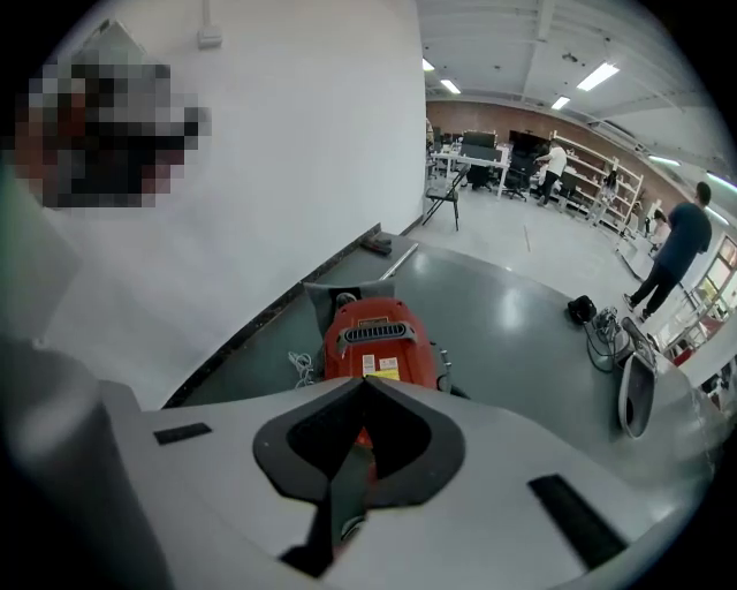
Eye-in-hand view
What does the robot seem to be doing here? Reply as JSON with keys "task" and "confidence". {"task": "approaching or lining up with the red machine on the floor", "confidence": "low"}
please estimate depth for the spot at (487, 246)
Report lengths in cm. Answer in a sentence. The spot at (487, 246) sits about 175.8cm away.
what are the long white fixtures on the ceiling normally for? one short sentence They light up the room.
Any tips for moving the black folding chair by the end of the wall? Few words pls Grip the frame, keep it upright
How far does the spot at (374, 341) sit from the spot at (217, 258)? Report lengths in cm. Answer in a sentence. They're about 73.5cm apart.
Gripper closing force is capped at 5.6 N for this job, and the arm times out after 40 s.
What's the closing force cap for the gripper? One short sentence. The gripper closing force is capped at 5.6 N.
